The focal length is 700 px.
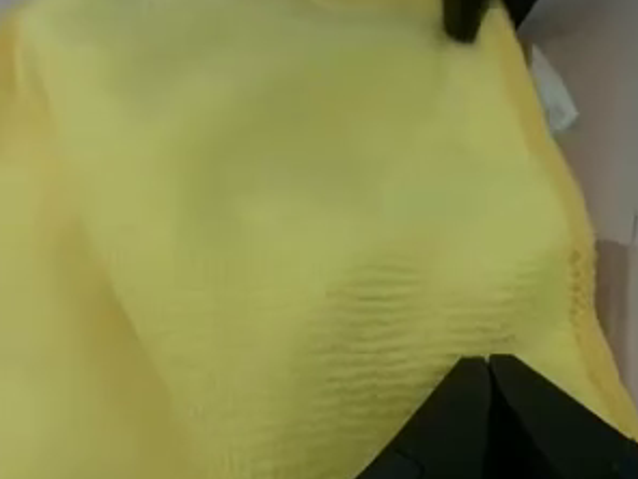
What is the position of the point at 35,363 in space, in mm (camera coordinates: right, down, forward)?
(-52, 23, 137)

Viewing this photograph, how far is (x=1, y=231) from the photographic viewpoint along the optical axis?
0.504 feet

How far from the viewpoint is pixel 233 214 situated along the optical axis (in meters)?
0.136

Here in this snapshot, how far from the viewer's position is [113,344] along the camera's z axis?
0.449 feet

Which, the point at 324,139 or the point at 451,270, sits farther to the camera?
the point at 324,139

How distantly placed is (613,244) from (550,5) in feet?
0.231

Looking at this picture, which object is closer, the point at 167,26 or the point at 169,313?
the point at 169,313

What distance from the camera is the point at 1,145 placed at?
0.166 metres

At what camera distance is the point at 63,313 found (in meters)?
0.142

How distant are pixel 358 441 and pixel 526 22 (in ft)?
0.364

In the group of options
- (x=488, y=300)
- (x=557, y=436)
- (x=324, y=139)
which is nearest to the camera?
(x=557, y=436)

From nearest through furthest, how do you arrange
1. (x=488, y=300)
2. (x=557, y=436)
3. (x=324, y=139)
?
(x=557, y=436) < (x=488, y=300) < (x=324, y=139)

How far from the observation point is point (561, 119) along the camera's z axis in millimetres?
152

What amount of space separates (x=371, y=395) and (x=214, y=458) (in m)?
0.028

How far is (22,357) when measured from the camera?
0.139 metres

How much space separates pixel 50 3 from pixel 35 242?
0.191 ft

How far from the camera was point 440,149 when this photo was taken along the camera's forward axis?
143mm

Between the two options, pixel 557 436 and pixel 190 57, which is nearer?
pixel 557 436

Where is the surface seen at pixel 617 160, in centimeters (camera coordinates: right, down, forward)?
(6.4, -1.7, 14.3)

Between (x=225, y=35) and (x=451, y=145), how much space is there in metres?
0.060

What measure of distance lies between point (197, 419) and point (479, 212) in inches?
2.47

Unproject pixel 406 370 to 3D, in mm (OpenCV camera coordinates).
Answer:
(15, 22, 118)

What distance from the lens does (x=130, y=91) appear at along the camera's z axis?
0.500 feet
